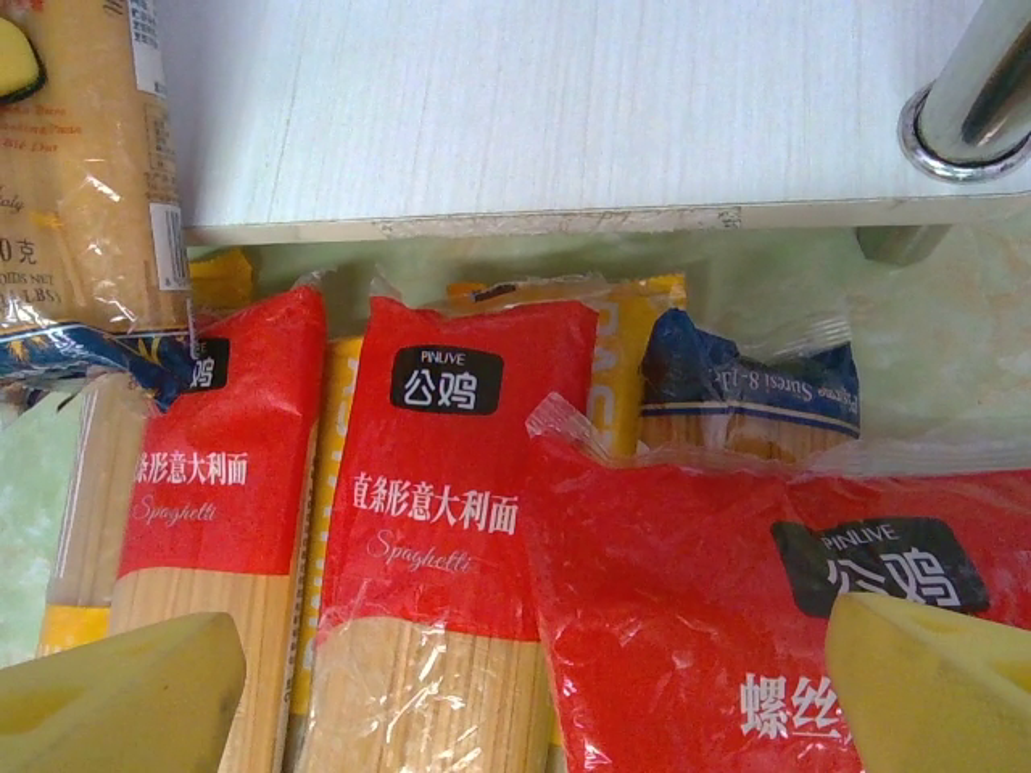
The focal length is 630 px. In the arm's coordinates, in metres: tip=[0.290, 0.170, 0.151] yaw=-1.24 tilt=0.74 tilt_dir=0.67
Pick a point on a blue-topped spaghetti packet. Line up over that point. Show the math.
Blue-topped spaghetti packet: at (749, 379)
Where the gripper would land: (600, 604)
Gap right in the picture ~ 0.040 m
Gap up in the picture ~ 0.060 m
Picture right, in the arm's axes = (cos(yaw), sin(yaw)) = (cos(-1.24), sin(-1.24)) = (0.325, -0.946)
Picture up, in the arm's axes = (-sin(yaw), cos(yaw)) = (0.946, 0.325)
Move = gap right * picture right + gap up * picture up = 0.040 * (0.325, -0.946) + 0.060 * (0.946, 0.325) = (0.070, -0.018) m
Goal = tip + move = (0.290, 0.170) + (0.070, -0.018) = (0.360, 0.152) m
Distance to move = sqrt(0.070**2 + (-0.018)**2) = 0.072 m
Lined up to begin with (within 0.02 m)? 0.072 >= 0.02, so no
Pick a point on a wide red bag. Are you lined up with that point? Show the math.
Wide red bag: at (709, 612)
Where the gripper would land: (600, 604)
Gap right in the picture ~ 0.023 m
Gap up in the picture ~ -0.003 m
Picture right, in the arm's axes = (cos(yaw), sin(yaw)) = (cos(-1.24), sin(-1.24)) = (0.325, -0.946)
Picture up, in the arm's axes = (-sin(yaw), cos(yaw)) = (0.946, 0.325)
Move = gap right * picture right + gap up * picture up = 0.023 * (0.325, -0.946) + (-0.003) * (0.946, 0.325) = (0.005, -0.023) m
Goal = tip + move = (0.290, 0.170) + (0.005, -0.023) = (0.295, 0.147) m
Distance to move = sqrt(0.005**2 + (-0.023)**2) = 0.024 m
Lined up (within 0.02 m)? 0.024 >= 0.02, so no
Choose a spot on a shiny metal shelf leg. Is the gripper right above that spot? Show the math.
Shiny metal shelf leg: at (983, 89)
Where the gripper would land: (600, 604)
Gap right in the picture ~ 0.095 m
Gap up in the picture ~ 0.111 m
Picture right, in the arm's axes = (cos(yaw), sin(yaw)) = (cos(-1.24), sin(-1.24)) = (0.325, -0.946)
Picture up, in the arm's axes = (-sin(yaw), cos(yaw)) = (0.946, 0.325)
Move = gap right * picture right + gap up * picture up = 0.095 * (0.325, -0.946) + 0.111 * (0.946, 0.325) = (0.136, -0.054) m
Goal = tip + move = (0.290, 0.170) + (0.136, -0.054) = (0.426, 0.116) m
Distance to move = sqrt(0.136**2 + (-0.054)**2) = 0.146 m
Lined up (within 0.02 m)? 0.146 >= 0.02, so no
